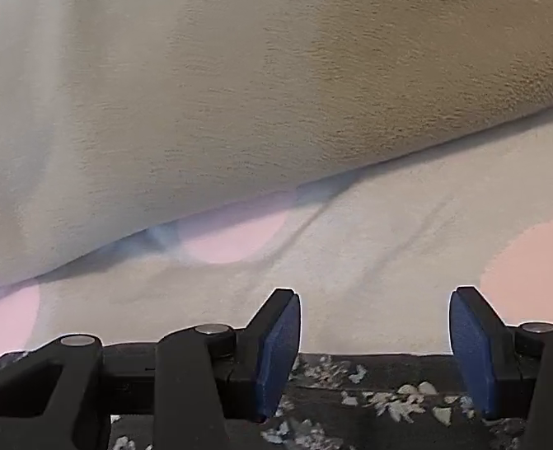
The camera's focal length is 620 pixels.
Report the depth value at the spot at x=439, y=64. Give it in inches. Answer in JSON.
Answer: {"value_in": 9.8}
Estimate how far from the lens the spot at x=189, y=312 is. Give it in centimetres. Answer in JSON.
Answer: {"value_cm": 29.1}
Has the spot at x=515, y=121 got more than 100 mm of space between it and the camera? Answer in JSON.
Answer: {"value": true}
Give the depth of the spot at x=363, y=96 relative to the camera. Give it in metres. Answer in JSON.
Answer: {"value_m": 0.260}
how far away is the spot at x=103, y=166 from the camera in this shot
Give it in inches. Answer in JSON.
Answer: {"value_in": 11.9}
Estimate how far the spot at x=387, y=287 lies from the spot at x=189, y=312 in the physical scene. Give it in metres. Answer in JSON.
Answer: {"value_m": 0.098}
